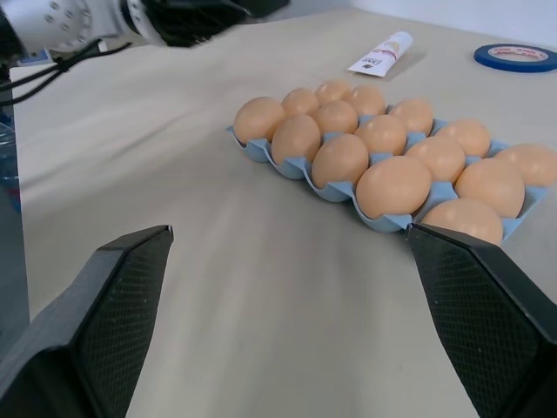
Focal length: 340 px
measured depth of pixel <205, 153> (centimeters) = 34.4
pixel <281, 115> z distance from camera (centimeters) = 31.9
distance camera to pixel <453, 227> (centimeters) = 20.0
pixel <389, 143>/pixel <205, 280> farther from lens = pixel <389, 143>
